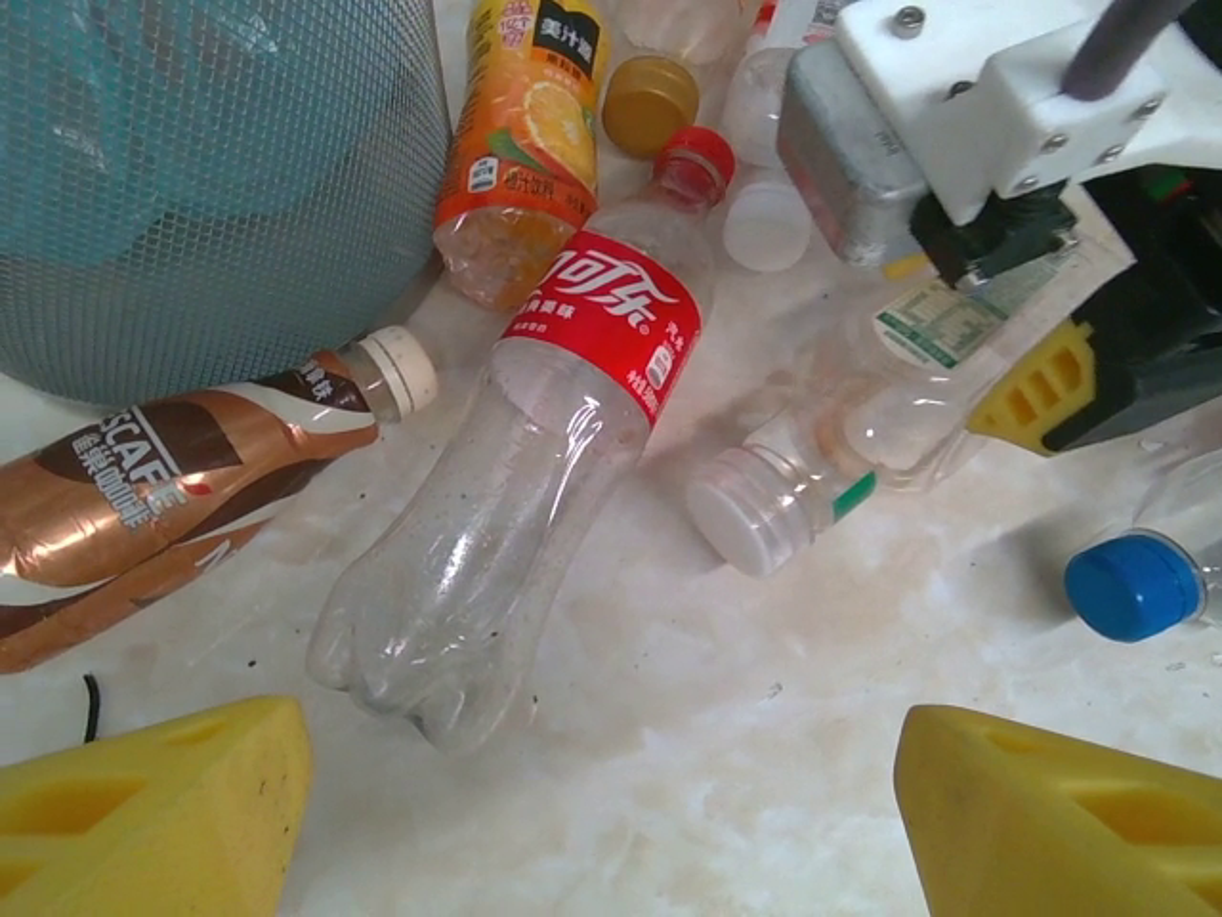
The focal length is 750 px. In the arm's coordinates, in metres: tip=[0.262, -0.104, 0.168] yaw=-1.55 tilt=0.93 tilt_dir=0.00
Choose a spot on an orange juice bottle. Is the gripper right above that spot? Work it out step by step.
Orange juice bottle: pixel (526, 134)
Going straight down, the gripper lands at: (592, 804)
Gap right in the image ≈ -0.026 m
Gap up in the image ≈ 0.217 m
Image right, in the arm's axes = (cos(yaw), sin(yaw)) = (cos(-1.55), sin(-1.55)) = (0.021, -1.000)
Image up, in the arm's axes = (-sin(yaw), cos(yaw)) = (1.000, 0.021)
Move = gap right × image right + gap up × image up = -0.026 × (0.021, -1.000) + 0.217 × (1.000, 0.021) = (0.216, 0.031) m
New position = tip + move = (0.262, -0.104) + (0.216, 0.031) = (0.478, -0.073) m
Length of the move = √(0.216² + 0.031²) = 0.218 m
Lined up (within 0.02 m)? 0.218 ≥ 0.02, so no
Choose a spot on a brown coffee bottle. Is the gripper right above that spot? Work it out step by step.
Brown coffee bottle: pixel (153, 488)
Going straight down, the gripper lands at: (592, 804)
Gap right in the image ≈ -0.130 m
Gap up in the image ≈ 0.082 m
Image right, in the arm's axes = (cos(yaw), sin(yaw)) = (cos(-1.55), sin(-1.55)) = (0.021, -1.000)
Image up, in the arm's axes = (-sin(yaw), cos(yaw)) = (1.000, 0.021)
Move = gap right × image right + gap up × image up = -0.130 × (0.021, -1.000) + 0.082 × (1.000, 0.021) = (0.079, 0.132) m
New position = tip + move = (0.262, -0.104) + (0.079, 0.132) = (0.341, 0.028) m
Length of the move = √(0.079² + 0.132²) = 0.154 m
Lined up (within 0.02 m)? 0.154 ≥ 0.02, so no
